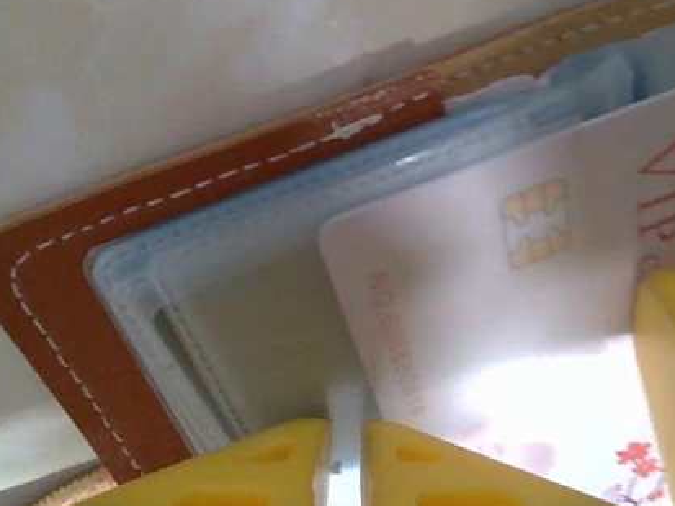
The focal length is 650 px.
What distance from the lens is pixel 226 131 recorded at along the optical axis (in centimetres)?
7.4

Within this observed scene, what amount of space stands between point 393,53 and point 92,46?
34 millimetres

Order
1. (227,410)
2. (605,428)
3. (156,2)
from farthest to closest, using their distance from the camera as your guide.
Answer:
(605,428)
(227,410)
(156,2)

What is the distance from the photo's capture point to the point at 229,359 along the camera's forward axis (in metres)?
0.081

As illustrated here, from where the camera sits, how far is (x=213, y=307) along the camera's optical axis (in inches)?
3.01

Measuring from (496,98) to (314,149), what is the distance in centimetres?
2.3

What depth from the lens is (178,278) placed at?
74mm

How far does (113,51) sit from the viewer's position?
0.066 meters

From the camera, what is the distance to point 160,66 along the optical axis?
68 millimetres

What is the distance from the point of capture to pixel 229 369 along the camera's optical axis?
3.23 inches

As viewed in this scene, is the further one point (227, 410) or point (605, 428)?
point (605, 428)

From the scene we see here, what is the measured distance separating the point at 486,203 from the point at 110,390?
0.053m

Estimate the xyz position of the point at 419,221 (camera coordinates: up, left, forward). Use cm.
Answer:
(0.4, -1.0, 7.6)

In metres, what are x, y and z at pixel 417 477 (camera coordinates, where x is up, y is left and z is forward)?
(-0.025, -0.009, 0.073)

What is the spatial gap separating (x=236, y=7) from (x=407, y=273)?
0.037 meters

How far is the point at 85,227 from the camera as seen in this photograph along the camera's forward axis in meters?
0.072

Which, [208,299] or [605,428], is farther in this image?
[605,428]

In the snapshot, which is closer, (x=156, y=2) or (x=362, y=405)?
(x=156, y=2)

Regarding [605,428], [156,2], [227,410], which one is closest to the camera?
[156,2]

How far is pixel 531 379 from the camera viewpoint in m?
0.097

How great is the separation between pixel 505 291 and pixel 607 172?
0.020 m

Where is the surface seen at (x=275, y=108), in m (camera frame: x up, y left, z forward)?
(0.017, 0.007, 0.075)
